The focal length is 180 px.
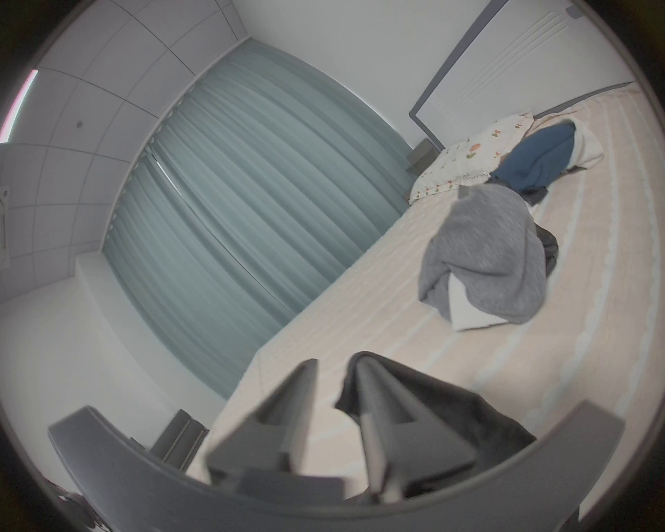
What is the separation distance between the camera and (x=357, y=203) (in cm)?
132.6

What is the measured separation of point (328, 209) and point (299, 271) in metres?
0.54

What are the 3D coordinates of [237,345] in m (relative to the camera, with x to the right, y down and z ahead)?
(-0.932, 0.779, 1.555)

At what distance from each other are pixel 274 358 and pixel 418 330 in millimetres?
741

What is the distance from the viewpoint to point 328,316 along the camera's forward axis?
0.71 metres

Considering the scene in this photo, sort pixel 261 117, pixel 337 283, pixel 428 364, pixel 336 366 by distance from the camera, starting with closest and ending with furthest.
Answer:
pixel 428 364
pixel 336 366
pixel 337 283
pixel 261 117

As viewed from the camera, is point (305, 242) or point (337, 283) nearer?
point (337, 283)

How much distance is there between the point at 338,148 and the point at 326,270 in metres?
0.98

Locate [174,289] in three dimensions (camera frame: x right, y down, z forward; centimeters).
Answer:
(-162.2, 23.9, 146.1)

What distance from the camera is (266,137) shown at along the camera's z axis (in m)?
1.22

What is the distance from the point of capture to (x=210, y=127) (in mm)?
1181

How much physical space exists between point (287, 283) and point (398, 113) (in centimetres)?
157.3

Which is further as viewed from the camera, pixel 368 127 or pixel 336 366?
pixel 368 127

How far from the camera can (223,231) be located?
4.442 feet

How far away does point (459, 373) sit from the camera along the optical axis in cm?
16.8

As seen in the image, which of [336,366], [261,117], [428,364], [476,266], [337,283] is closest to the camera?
[476,266]

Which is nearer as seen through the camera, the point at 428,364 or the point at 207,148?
the point at 428,364

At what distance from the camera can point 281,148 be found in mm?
1243

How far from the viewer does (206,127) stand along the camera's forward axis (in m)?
1.18

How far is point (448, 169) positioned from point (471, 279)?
685 mm

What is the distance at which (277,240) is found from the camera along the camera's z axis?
1372 millimetres

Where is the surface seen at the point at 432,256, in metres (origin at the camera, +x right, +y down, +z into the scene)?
(0.183, -0.017, 0.301)

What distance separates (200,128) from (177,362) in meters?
2.60
